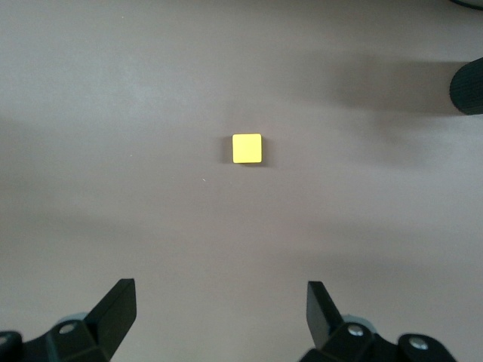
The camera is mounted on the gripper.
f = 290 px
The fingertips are 40.9 centimeters off the tabletop.
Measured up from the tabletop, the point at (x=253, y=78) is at 0.0 centimeters.
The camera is 56.3 centimeters above the tabletop.
